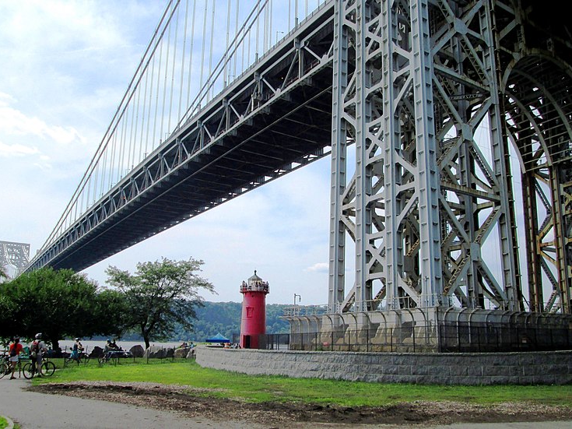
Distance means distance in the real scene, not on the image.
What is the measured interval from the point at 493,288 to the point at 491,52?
10785 mm

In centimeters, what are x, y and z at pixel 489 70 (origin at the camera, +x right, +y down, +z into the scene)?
(918, -648, 2511)

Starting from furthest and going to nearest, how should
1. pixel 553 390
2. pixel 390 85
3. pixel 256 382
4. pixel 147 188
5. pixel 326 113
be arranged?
pixel 147 188, pixel 326 113, pixel 390 85, pixel 256 382, pixel 553 390

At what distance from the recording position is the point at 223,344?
136 ft

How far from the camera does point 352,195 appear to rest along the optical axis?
2563cm

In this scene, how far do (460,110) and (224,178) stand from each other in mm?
31976

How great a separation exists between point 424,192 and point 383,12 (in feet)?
28.3

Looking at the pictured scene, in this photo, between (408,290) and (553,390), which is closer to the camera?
(553,390)

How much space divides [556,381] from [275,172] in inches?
1451

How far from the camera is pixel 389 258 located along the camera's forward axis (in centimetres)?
2156

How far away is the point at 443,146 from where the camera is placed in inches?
1001

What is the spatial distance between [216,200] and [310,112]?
25385 millimetres

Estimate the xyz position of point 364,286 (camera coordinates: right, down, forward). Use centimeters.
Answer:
(321, 296, 2287)

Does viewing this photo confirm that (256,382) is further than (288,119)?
No

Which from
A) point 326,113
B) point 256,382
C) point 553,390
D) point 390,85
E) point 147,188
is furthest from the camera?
point 147,188

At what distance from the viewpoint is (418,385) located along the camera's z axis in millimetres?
16424

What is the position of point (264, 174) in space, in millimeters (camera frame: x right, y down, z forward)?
(-1928, -3645, 51537)

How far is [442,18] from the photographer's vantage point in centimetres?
2617

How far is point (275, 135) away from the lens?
141ft

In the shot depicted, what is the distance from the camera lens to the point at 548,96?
35239 millimetres

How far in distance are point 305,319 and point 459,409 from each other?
12.0 meters

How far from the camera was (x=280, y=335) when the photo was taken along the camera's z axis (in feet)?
76.3
